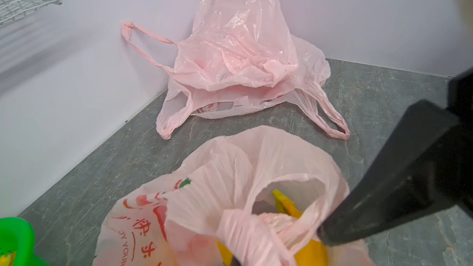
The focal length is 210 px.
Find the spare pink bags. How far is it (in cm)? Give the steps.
Position in the image: (236, 41)
Opposite edges: (165, 97), (311, 44)
Size in the image = sqrt((311 - 165)**2 + (97 - 44)**2) = 155 px
Physical size ~ 36.9 cm
Distance from the camera = focal length * physical size / size in the image = 210 * 36.9 / 155 = 50.0 cm
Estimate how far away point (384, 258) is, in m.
0.261
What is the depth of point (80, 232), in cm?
34.7
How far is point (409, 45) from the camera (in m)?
0.488
